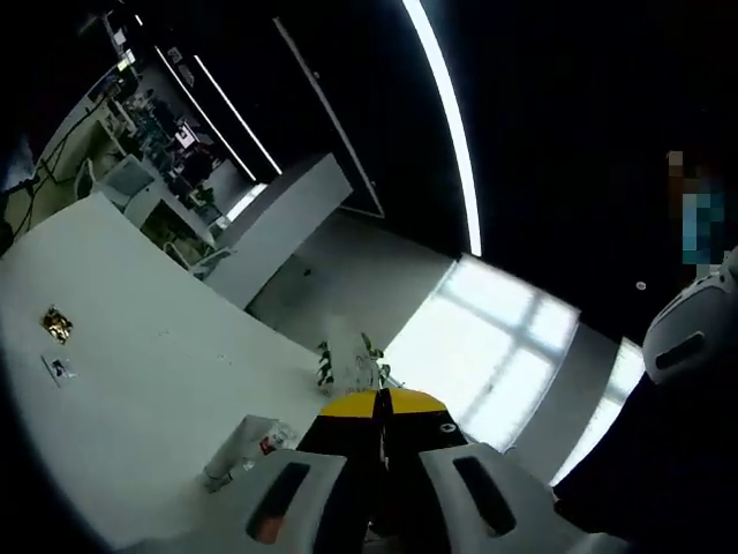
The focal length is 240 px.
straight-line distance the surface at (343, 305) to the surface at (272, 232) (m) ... 1.34
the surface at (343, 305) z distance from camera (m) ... 3.24
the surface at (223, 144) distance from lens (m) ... 4.03
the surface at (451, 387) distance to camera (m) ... 2.25
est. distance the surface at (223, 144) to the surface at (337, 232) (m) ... 3.43
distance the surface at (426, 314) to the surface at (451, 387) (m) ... 0.92
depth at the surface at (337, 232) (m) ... 4.11
